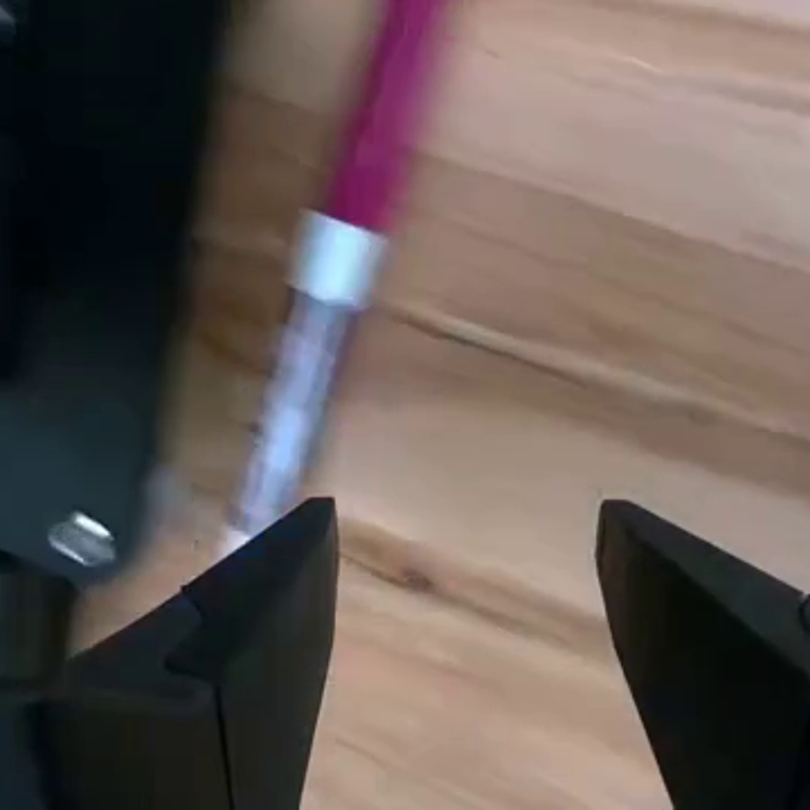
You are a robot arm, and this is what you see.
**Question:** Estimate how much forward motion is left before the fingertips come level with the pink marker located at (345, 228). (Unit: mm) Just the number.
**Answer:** 27

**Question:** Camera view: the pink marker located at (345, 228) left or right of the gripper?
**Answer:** left

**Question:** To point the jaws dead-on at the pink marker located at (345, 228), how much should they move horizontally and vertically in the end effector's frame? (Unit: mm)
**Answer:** 22 to the left, 43 up

